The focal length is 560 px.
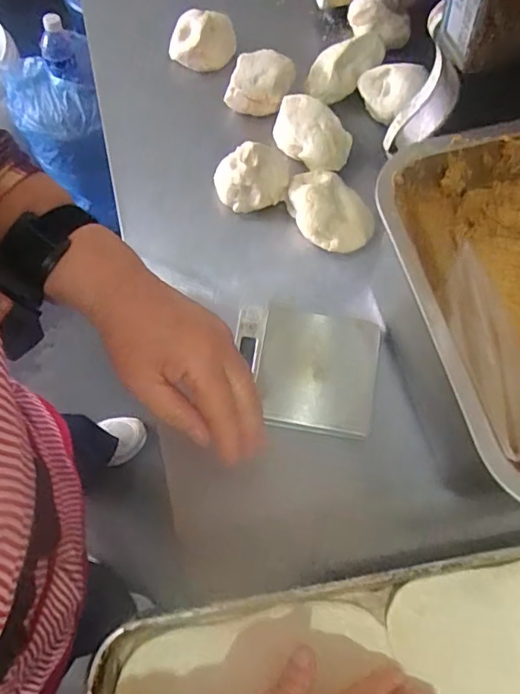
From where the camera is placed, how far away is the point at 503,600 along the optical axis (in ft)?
1.345

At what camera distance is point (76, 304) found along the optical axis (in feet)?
1.146

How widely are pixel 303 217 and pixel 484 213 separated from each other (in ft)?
0.512

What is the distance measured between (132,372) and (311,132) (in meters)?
0.336

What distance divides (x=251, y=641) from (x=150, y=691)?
0.240 ft

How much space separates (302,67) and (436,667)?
633mm

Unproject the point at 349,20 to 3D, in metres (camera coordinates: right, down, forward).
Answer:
(0.102, -0.379, 0.627)

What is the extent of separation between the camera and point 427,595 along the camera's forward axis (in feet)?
1.342

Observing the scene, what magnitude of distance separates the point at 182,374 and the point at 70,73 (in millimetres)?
989

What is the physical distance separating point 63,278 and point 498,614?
0.368 m

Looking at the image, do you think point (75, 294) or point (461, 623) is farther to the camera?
point (461, 623)

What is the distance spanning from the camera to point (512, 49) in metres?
0.403

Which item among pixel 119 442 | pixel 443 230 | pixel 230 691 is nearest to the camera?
pixel 230 691

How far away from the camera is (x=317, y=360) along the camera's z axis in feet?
1.604

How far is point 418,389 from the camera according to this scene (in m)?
0.497

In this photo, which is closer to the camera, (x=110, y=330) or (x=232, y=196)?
(x=110, y=330)

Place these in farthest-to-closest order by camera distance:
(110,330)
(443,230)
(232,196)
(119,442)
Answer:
(119,442)
(232,196)
(443,230)
(110,330)

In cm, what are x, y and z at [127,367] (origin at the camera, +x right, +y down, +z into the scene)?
(-8.3, 1.2, 34.2)

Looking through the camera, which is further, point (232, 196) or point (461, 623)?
point (232, 196)

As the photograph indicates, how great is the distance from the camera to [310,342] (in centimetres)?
49.2

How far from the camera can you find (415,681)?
0.395 m

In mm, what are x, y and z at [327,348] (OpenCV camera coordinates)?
(57, -1, 495)

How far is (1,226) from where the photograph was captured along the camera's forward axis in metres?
0.338
